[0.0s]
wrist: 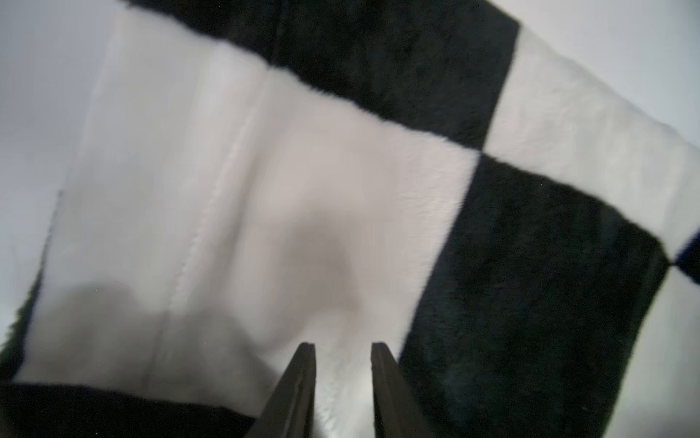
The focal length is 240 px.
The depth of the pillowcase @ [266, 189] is 10.4 centimeters.
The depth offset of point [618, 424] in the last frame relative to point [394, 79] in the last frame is 3.6 centimeters.
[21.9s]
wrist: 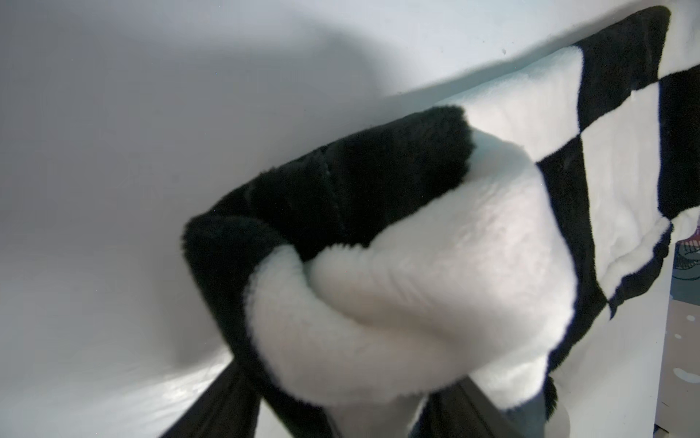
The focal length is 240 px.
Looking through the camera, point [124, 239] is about 8.9 centimeters away.
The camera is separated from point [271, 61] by 10.4 centimeters.
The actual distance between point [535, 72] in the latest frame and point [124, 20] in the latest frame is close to 22.1 centimeters.
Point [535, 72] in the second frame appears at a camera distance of 16.5 centimeters.
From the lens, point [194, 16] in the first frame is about 9.2 centimeters away.
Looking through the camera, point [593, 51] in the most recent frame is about 18.7 centimeters away.
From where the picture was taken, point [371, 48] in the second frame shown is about 12.3 centimeters away.
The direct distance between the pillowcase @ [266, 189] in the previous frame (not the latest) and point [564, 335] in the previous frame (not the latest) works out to 17.0 centimeters.
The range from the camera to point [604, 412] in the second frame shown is 29.4 centimeters.
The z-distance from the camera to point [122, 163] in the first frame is 9.1 centimeters.
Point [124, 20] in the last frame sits 8.4 centimeters from the camera.
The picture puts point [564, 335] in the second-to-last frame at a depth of 13.2 centimeters.
